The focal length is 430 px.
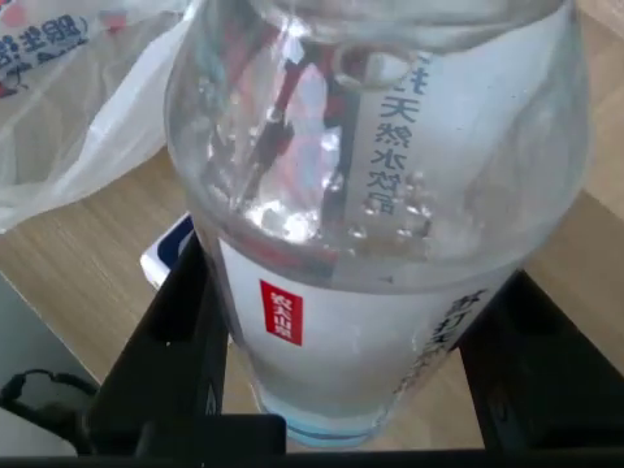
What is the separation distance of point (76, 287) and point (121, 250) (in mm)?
49

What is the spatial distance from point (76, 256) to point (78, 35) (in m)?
0.243

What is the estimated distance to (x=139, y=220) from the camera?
1.280 feet

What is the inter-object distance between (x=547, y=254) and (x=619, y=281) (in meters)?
0.083

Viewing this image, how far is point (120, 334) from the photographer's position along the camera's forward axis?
1.158ft

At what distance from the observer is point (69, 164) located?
37.8 cm

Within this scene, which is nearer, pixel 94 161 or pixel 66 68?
pixel 94 161

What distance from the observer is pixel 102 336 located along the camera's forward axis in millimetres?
351

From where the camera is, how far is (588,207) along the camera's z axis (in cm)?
48.0

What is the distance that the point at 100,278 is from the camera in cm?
36.7

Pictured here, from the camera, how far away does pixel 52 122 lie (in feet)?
1.320

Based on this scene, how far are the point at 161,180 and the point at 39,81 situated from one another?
16.7cm

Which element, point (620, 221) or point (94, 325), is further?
point (620, 221)

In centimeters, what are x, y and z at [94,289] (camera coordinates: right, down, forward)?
(-19.0, 4.8, 36.3)

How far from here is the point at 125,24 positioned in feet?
1.480

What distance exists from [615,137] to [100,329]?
0.497 m

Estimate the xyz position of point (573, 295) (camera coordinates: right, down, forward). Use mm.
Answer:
(268, 63, 445)

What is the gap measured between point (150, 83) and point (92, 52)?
0.540ft

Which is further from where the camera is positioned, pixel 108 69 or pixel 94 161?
pixel 108 69

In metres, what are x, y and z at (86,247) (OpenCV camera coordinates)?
(-0.203, 0.012, 0.374)

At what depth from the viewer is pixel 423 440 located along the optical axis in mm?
366
